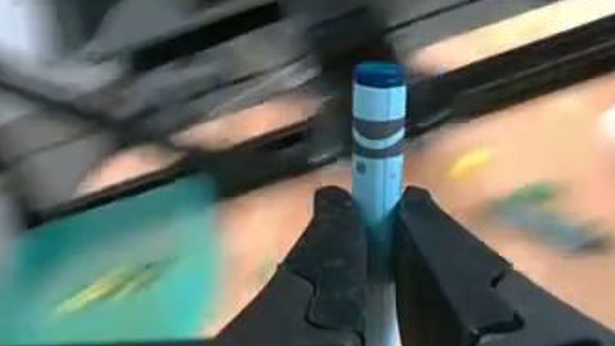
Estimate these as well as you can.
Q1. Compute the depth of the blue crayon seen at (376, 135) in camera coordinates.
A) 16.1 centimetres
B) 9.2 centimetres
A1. B

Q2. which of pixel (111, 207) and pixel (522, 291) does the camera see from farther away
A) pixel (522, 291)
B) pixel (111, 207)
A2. B

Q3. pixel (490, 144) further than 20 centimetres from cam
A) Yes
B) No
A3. A

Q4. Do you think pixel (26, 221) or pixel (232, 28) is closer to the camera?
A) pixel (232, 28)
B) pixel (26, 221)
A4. B

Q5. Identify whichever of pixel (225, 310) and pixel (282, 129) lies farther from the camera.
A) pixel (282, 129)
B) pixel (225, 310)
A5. A

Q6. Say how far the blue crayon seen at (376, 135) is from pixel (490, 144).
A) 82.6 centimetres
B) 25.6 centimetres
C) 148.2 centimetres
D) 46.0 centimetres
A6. D

